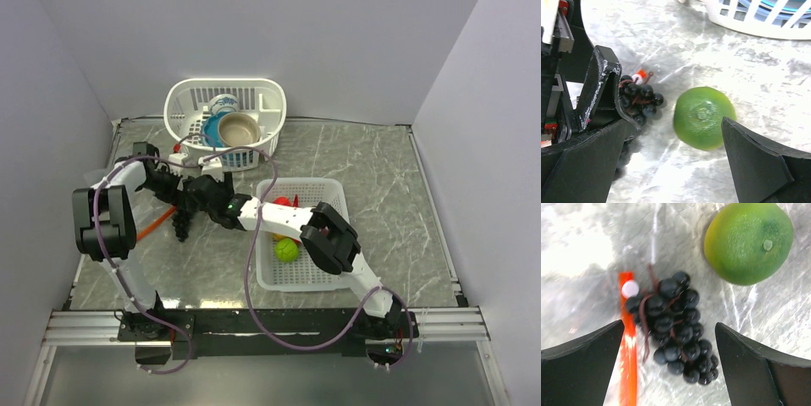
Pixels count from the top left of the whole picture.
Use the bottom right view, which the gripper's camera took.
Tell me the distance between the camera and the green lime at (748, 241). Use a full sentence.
In camera coordinates, the green lime at (748, 241) has a depth of 124mm.
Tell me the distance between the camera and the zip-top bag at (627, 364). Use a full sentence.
In camera coordinates, the zip-top bag at (627, 364) has a depth of 186mm.
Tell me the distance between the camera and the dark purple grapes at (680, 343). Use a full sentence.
In camera coordinates, the dark purple grapes at (680, 343) have a depth of 163mm.
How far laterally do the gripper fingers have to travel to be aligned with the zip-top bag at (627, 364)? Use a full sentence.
The left-right offset of the zip-top bag at (627, 364) with respect to the end effector is 48mm left.
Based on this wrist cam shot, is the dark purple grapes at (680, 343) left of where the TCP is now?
no
